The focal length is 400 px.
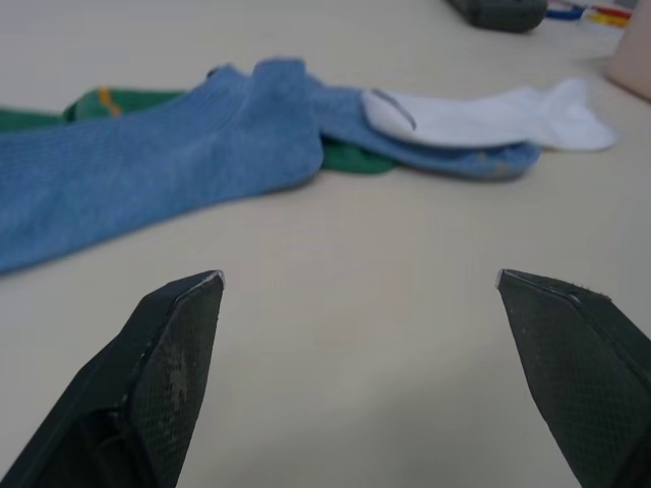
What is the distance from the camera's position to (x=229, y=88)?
0.785 ft

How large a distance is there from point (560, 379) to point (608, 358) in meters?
0.015

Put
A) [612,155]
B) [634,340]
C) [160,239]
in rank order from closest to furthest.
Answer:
[634,340] → [160,239] → [612,155]

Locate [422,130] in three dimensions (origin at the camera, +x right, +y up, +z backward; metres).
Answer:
(0.059, 0.068, -0.242)

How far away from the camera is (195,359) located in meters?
0.080

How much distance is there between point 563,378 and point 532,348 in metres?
0.012

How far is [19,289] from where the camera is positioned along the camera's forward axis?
156mm

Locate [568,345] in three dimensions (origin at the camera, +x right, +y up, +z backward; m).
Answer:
(0.045, -0.019, -0.073)

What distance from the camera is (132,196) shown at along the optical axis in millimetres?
193

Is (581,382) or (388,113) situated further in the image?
(388,113)

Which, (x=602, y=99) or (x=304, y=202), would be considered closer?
(x=304, y=202)

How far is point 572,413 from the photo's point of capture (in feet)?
0.238

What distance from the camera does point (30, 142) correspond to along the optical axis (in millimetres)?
196

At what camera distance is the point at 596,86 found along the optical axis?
39.1 centimetres

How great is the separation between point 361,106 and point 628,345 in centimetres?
22.9

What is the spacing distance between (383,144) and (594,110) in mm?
237

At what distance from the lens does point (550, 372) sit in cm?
7.9

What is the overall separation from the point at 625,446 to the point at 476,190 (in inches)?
7.65

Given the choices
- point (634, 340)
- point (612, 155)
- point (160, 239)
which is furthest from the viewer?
point (612, 155)

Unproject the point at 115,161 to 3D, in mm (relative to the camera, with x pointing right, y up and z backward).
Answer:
(-109, 43, -206)

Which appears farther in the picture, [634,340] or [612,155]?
[612,155]

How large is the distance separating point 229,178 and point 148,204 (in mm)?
42

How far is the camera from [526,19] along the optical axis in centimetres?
46.9
